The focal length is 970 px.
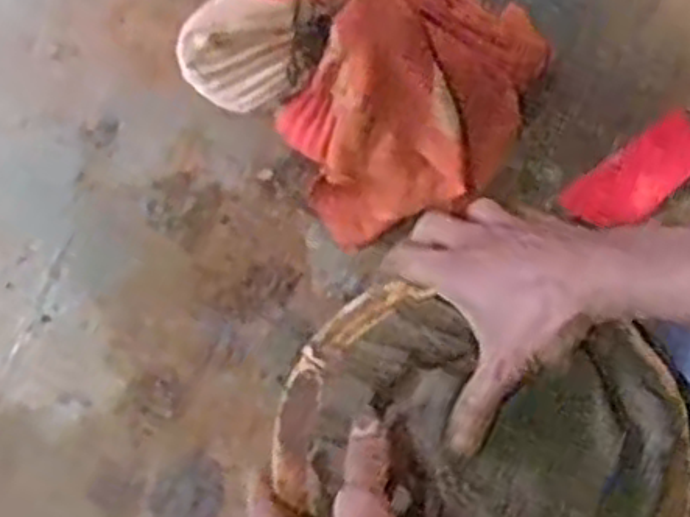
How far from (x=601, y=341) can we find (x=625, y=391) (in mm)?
32

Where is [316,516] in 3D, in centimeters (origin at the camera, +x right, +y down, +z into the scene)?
(-1.5, 14.2, 53.5)

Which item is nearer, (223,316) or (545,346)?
(545,346)

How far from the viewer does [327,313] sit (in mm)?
639

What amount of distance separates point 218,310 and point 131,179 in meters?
0.11

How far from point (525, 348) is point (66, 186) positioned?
1.149 feet

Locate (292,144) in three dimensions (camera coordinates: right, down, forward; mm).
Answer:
(-34, -76, 668)

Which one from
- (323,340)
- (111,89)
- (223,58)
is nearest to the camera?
(323,340)

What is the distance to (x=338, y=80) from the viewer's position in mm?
608

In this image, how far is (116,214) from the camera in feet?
2.23

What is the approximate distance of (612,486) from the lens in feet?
1.70

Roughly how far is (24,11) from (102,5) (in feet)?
0.18

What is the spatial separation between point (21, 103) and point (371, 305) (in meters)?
0.31

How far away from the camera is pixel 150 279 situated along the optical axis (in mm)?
659

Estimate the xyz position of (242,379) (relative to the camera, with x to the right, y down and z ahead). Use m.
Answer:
(-0.064, 0.077, 0.629)

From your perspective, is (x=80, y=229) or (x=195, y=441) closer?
(x=195, y=441)

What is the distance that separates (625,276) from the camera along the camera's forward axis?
460 millimetres

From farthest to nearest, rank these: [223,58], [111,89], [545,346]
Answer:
1. [111,89]
2. [223,58]
3. [545,346]

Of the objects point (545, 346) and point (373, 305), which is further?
point (373, 305)

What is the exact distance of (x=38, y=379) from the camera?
642mm

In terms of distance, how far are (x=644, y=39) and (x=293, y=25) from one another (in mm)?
249

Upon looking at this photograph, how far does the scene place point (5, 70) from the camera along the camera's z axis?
0.73 meters

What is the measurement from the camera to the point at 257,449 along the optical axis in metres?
0.61
